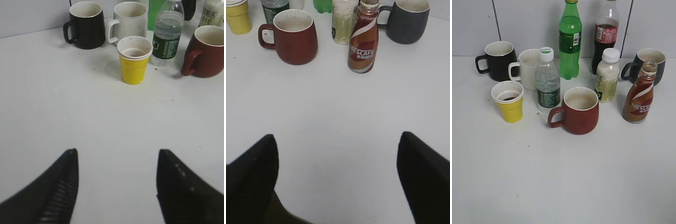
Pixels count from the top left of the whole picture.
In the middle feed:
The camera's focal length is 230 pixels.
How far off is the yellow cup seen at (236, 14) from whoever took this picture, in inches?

That's 19.2 in.

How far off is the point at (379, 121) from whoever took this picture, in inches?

That's 16.0 in.

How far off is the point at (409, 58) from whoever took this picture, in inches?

That's 19.9 in.

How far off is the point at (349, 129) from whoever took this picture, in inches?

That's 15.6 in.

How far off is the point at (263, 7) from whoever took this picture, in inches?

That's 19.1 in.

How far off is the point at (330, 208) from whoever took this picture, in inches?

That's 12.8 in.

